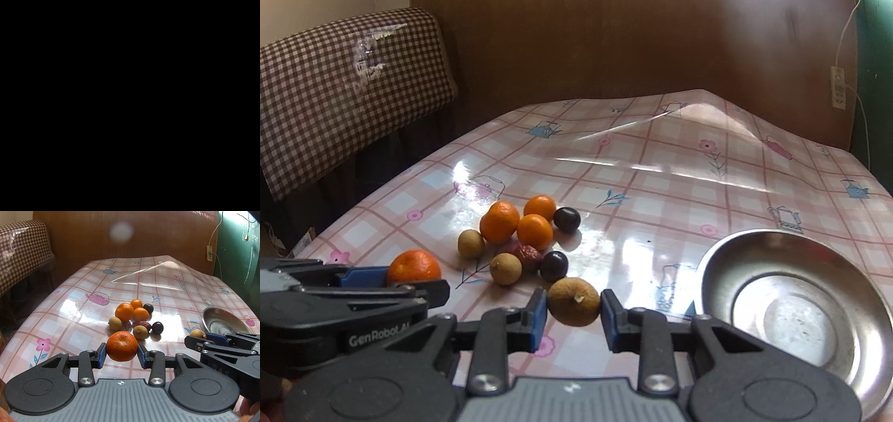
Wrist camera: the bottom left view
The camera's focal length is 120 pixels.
### What is the distance between the camera and the tabletop at [68, 315]? Tell me briefly.
Measured from the camera, the tabletop at [68, 315] is 218 millimeters away.

### What's the depth of the mandarin at [122, 346] in this frame? Tell me briefly.
From where the picture was taken, the mandarin at [122, 346] is about 119 millimeters away.

### Planning a pinch grasp: is the mandarin at [122, 346] narrower than the 15 millimeters finger gap?
no

### The mandarin at [122, 346] is how far from the tabletop at [68, 315]? Tell me briefly.
The estimated distance from the mandarin at [122, 346] to the tabletop at [68, 315] is 148 millimeters.

